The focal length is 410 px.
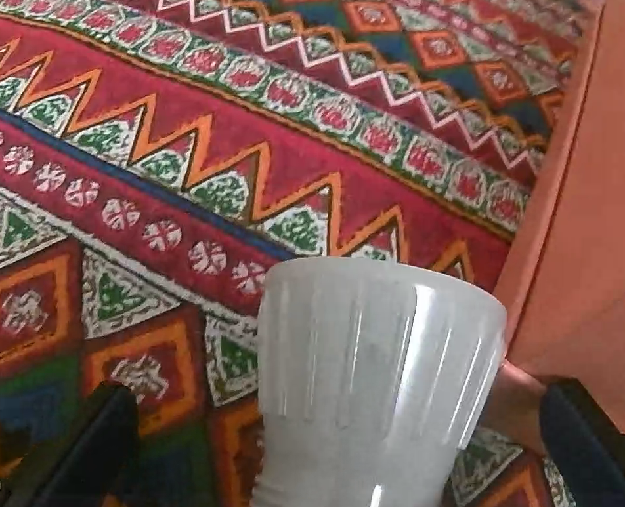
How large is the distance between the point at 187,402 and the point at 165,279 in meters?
0.039

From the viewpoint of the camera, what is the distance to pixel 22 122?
13.5 cm

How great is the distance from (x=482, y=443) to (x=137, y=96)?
0.189m

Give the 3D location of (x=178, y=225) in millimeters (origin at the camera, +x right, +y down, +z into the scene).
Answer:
(-46, -9, 134)

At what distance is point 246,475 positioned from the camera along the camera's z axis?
10.5 centimetres

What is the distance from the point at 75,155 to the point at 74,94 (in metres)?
0.036

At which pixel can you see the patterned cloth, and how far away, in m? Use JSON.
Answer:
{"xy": [182, 123], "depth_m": 0.151}

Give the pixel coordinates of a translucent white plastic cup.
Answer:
(373, 406)

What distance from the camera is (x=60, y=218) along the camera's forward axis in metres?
0.124

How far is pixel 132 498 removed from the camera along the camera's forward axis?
0.306 feet

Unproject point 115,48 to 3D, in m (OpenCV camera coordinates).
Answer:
(-0.095, -0.096, 0.161)

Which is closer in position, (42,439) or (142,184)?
(42,439)

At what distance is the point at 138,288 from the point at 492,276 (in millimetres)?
127

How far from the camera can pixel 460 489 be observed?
4.48 inches

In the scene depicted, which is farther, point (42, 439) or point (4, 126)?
point (4, 126)

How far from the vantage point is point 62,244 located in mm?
120

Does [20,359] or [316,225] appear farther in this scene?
[316,225]

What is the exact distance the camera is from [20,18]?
15.9 centimetres

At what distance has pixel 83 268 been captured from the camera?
0.119 m
